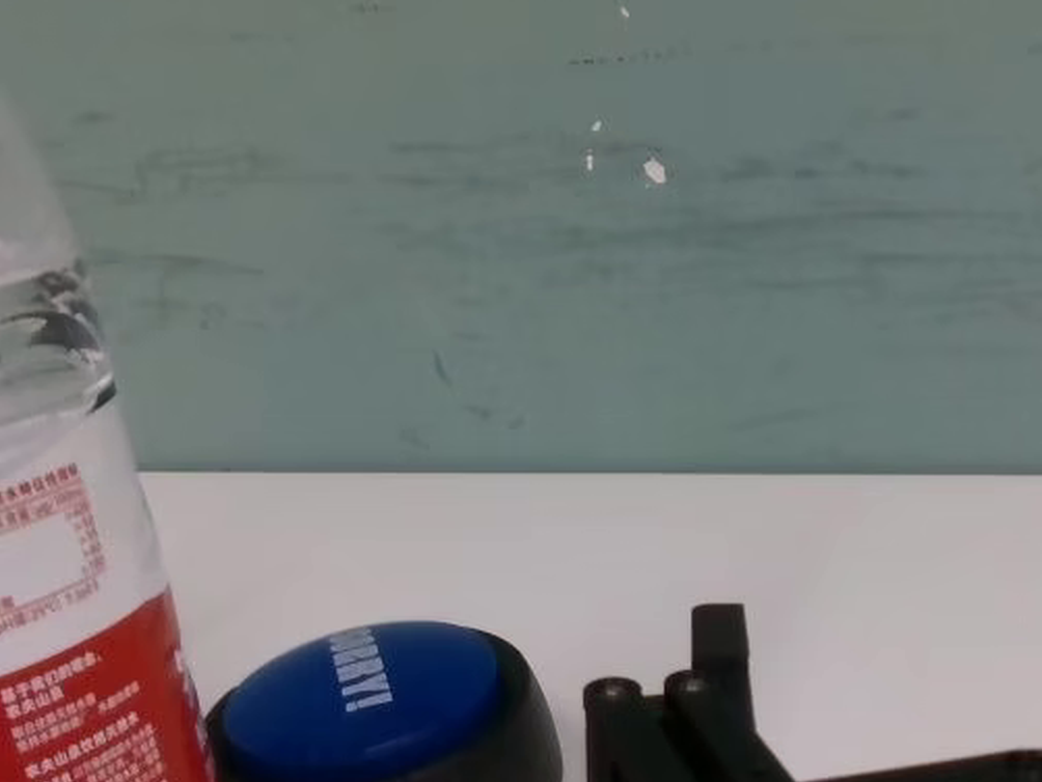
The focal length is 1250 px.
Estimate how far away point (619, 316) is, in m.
0.505
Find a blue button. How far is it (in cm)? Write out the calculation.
Position in the image: (360, 708)
Endpoints: (228, 746), (498, 665)
Size in pixels = √((498 − 228)² + (746 − 665)²) = 282 px
True size ≈ 6.3 cm
Depth = focal length × true size / size in pixels = 1250 × 6.3 / 282 = 27.9 cm
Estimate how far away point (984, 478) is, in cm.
48.1
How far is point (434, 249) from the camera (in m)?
0.516
